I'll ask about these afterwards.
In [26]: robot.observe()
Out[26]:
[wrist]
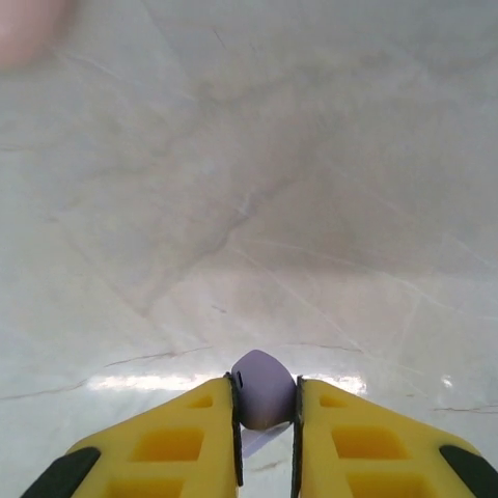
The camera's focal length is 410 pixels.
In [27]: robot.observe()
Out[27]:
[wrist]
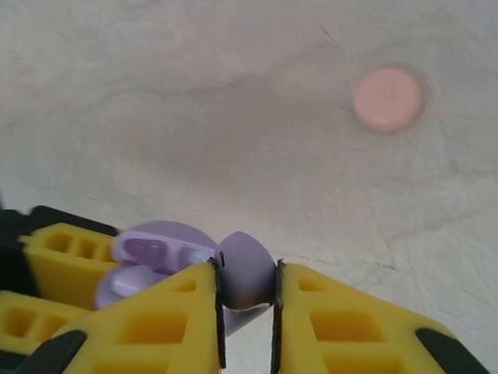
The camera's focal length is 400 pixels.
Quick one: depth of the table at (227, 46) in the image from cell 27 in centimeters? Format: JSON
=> {"result_cm": 39.0}
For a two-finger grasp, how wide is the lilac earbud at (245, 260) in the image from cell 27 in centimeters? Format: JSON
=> {"result_cm": 1.2}
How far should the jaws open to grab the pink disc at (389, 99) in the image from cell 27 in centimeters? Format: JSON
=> {"result_cm": 4.9}
